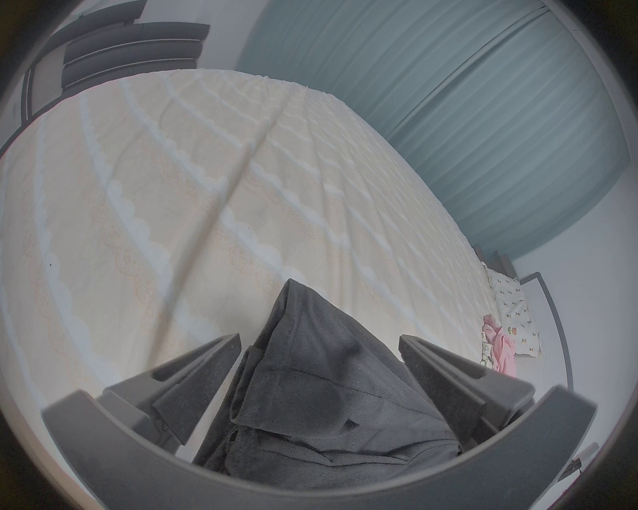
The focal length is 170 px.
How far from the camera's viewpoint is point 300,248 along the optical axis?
16.6 centimetres

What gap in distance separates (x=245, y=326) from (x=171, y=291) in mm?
55

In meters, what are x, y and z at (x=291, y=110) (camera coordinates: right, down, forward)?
(-0.062, -0.343, 0.332)

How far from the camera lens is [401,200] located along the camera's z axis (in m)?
0.419

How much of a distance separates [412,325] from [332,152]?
1.115ft

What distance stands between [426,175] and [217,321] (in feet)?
5.082

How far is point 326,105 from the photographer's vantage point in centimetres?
56.4

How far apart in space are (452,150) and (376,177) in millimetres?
1166

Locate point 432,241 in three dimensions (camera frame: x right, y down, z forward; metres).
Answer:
(0.317, -0.038, 0.424)

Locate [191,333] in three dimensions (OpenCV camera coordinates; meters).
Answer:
(-0.079, 0.049, 0.087)

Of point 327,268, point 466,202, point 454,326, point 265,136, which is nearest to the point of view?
point 327,268

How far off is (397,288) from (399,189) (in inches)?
14.32

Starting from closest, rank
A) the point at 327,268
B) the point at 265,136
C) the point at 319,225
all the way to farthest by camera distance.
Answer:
the point at 327,268
the point at 319,225
the point at 265,136

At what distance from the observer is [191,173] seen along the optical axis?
5.36 inches

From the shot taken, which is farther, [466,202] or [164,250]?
[466,202]

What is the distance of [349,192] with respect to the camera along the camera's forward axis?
0.272 metres

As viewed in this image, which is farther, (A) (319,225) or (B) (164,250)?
(A) (319,225)

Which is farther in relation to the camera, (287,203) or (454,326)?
(454,326)

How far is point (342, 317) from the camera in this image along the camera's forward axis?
0.479ft

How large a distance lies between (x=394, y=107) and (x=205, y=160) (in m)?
1.424

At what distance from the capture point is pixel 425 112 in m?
0.872

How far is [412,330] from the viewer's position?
207mm

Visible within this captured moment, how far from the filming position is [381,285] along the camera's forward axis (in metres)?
0.211
